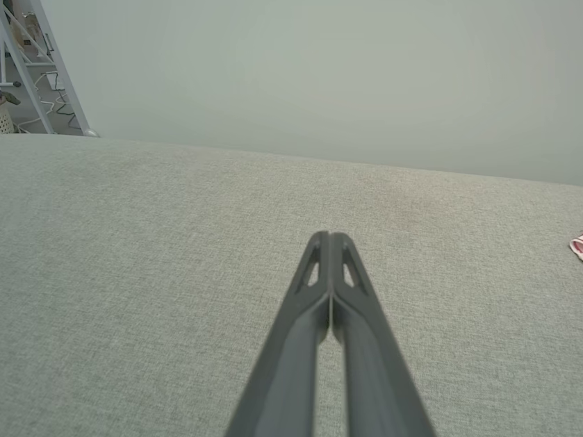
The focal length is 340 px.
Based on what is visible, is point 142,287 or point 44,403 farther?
point 142,287

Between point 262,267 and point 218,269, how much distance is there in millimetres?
36

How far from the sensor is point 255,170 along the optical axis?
0.43 metres

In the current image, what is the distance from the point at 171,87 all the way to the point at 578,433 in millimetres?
774

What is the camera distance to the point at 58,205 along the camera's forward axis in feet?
1.22

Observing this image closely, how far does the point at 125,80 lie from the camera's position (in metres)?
0.73

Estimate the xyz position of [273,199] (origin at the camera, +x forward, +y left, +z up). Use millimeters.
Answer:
(371, 20, 20)

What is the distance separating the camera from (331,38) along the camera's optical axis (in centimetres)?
54.9

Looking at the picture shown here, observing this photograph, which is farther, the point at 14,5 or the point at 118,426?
the point at 14,5

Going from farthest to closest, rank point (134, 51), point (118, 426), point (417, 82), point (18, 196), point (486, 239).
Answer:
point (134, 51)
point (417, 82)
point (18, 196)
point (486, 239)
point (118, 426)

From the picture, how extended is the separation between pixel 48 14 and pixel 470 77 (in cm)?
81.7

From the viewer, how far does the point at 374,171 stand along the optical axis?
1.448 feet

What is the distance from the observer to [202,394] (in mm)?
213

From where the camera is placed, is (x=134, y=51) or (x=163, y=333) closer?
(x=163, y=333)

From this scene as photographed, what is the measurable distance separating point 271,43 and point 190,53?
16.7cm

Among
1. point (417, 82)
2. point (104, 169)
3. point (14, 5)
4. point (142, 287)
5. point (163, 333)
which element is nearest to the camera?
point (163, 333)

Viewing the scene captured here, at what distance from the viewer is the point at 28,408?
0.21 metres

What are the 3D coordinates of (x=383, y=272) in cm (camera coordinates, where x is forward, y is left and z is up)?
(28.0, -7.5, -4.5)

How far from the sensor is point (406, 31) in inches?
20.03

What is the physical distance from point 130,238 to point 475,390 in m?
0.30

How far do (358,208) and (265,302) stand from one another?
0.492 ft

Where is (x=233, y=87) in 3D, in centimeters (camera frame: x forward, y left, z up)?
(66.1, 11.2, 25.3)

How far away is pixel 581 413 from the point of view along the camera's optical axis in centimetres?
19.0
